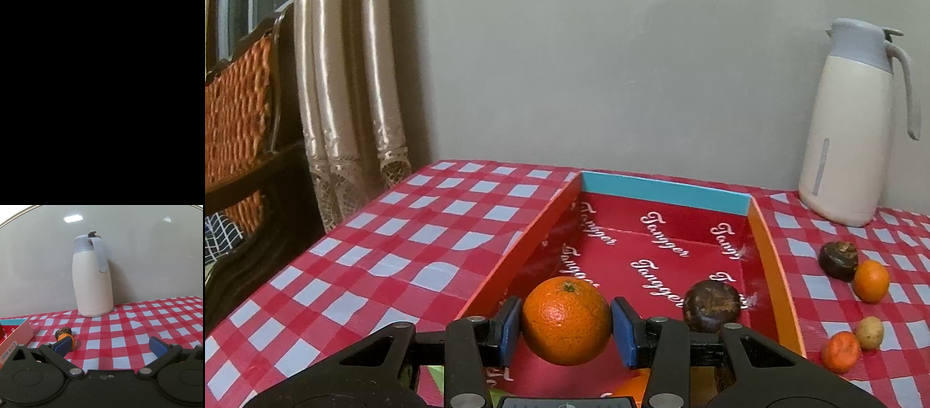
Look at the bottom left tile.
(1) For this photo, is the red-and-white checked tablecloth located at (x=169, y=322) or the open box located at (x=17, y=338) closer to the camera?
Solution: The open box.
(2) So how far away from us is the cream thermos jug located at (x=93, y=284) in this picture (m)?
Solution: 0.343 m.
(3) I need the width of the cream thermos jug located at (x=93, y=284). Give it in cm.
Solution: 12.0 cm.
